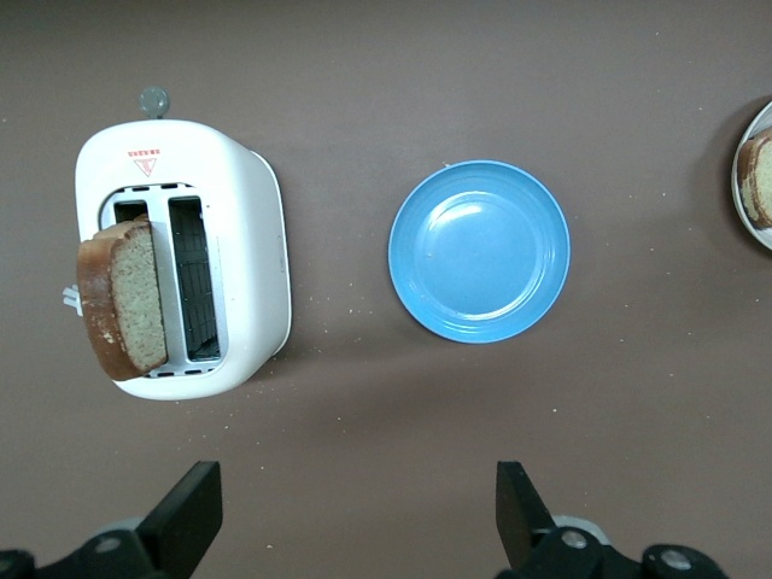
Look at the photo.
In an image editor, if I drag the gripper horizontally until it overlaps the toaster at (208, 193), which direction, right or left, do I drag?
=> left
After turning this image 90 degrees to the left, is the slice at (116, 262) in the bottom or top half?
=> bottom
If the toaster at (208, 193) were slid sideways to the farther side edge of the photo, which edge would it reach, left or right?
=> right
